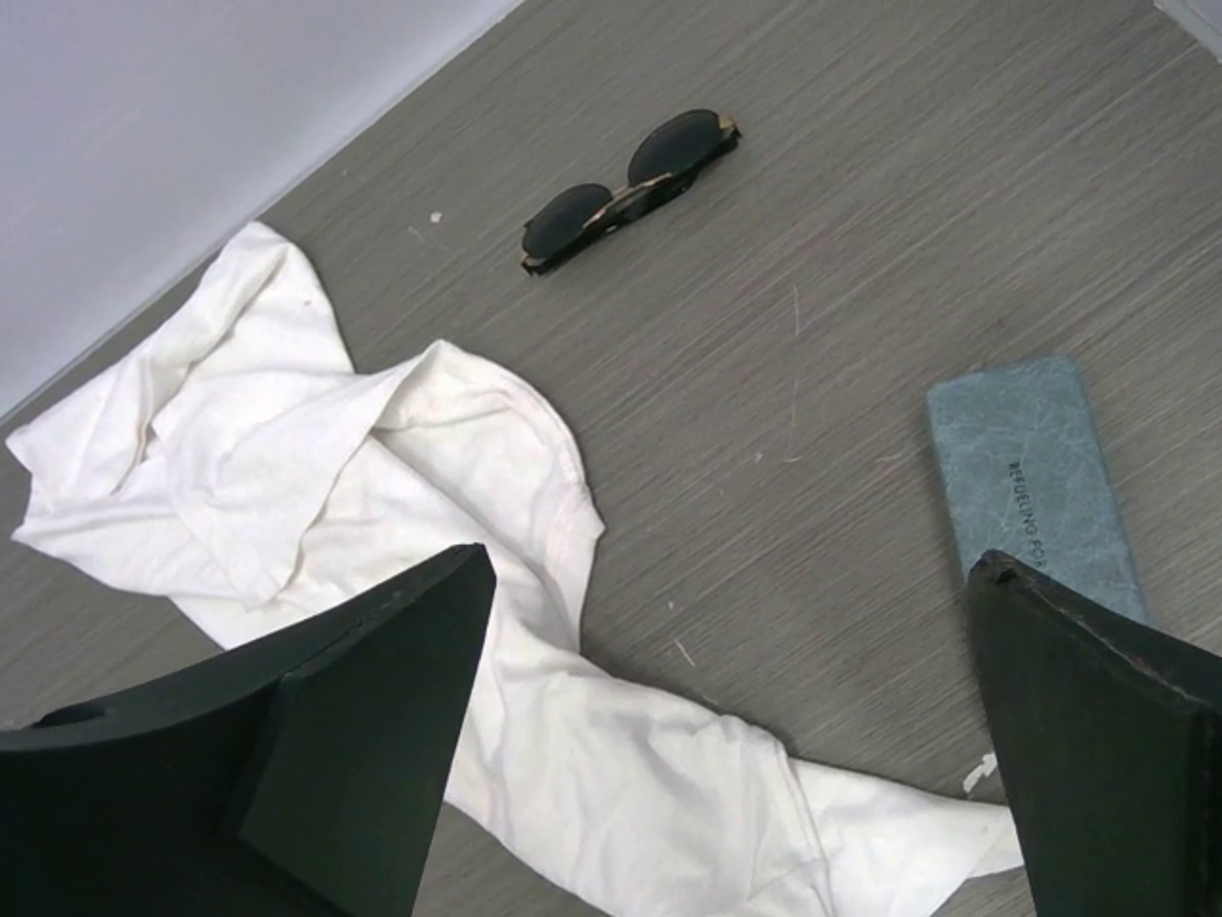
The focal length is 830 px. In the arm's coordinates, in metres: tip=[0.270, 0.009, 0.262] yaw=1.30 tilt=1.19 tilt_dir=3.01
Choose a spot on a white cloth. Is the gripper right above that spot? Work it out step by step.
White cloth: at (254, 476)
Spot straight below the gripper: (913, 656)
Error right in the picture ≈ -0.378 m
Error up in the picture ≈ 0.114 m
Picture right, in the arm's axes = (cos(yaw), sin(yaw)) = (cos(1.30), sin(1.30)) = (0.267, 0.964)
Picture up, in the arm's axes = (-sin(yaw), cos(yaw)) = (-0.964, 0.267)
Move = error right × picture right + error up × picture up = -0.378 × (0.267, 0.964) + 0.114 × (-0.964, 0.267) = (-0.211, -0.334) m
New position = tip + move = (0.270, 0.009) + (-0.211, -0.334) = (0.059, -0.325) m
Length of the move = √((-0.211)² + (-0.334)²) = 0.395 m
Lined up (within 0.02 m)? 0.395 ≥ 0.02, so no
